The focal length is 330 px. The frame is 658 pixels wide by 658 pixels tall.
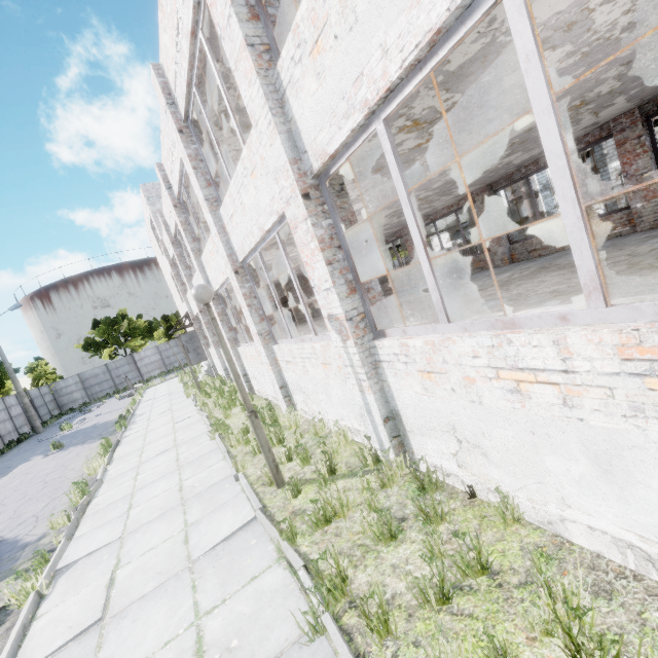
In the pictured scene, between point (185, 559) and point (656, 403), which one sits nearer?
point (656, 403)

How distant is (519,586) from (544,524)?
0.65m

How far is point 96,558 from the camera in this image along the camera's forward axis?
5.25 metres

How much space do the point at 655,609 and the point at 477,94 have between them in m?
5.29

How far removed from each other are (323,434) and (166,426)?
28.5 feet

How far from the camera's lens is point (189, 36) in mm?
5680

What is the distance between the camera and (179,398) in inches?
715

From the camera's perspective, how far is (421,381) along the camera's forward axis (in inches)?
148

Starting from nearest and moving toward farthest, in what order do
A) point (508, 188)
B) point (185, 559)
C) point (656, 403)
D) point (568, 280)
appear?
point (656, 403), point (185, 559), point (568, 280), point (508, 188)

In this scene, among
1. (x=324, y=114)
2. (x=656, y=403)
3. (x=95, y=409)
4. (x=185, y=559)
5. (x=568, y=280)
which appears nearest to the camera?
(x=656, y=403)

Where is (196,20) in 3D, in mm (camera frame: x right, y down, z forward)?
(-2174, -5084, 5414)

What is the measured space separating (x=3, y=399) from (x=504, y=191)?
47042mm

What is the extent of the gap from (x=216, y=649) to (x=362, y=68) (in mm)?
5371

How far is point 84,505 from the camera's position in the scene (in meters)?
7.41

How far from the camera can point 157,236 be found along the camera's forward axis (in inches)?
907

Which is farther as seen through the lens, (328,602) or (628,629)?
(328,602)

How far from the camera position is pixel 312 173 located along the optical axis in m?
4.08

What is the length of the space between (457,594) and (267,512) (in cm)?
289

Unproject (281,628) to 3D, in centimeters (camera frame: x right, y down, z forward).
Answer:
(-43, 272, 299)

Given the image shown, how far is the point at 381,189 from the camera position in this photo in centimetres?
736

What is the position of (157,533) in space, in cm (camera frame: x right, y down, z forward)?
(-278, 331, 534)

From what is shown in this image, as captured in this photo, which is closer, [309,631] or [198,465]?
[309,631]

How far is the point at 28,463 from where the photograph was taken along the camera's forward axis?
15547 millimetres
